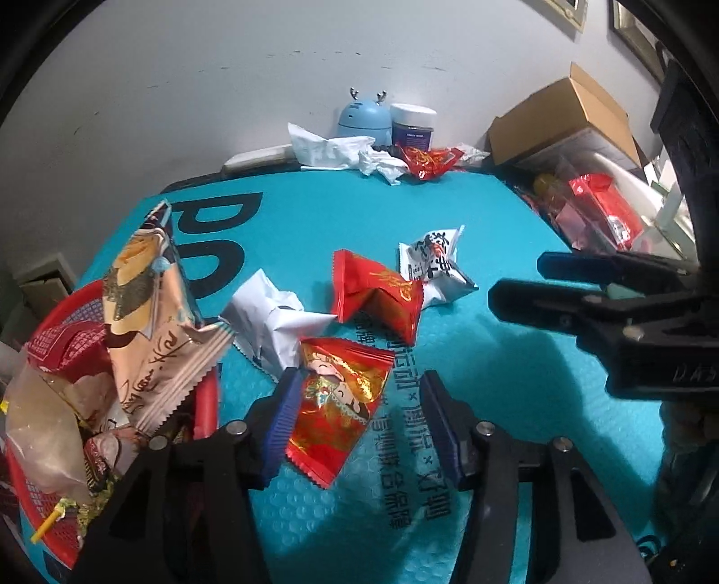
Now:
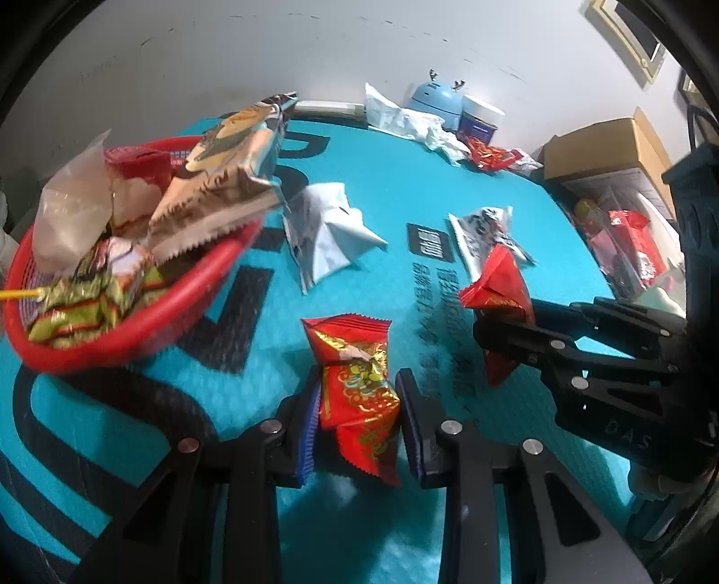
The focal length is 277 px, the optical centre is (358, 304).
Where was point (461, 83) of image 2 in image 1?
[383, 95]
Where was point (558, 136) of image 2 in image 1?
[500, 117]
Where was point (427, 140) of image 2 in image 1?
[360, 166]
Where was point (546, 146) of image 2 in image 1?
[490, 131]
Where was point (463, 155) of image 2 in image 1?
[401, 171]
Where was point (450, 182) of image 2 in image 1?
[393, 204]
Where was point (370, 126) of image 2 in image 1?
[301, 166]
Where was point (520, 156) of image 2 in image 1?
[462, 153]
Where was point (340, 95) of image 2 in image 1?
[267, 139]
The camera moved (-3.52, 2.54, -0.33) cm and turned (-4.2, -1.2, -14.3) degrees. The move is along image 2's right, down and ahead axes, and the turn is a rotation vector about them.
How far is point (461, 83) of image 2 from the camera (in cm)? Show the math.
In image 1: (383, 95)
Lens distortion: too large to triangulate
Depth by eye ≈ 29.4 cm
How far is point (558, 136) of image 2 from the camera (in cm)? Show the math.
In image 1: (500, 117)
Lens distortion: too large to triangulate
Depth by eye ≈ 34.9 cm
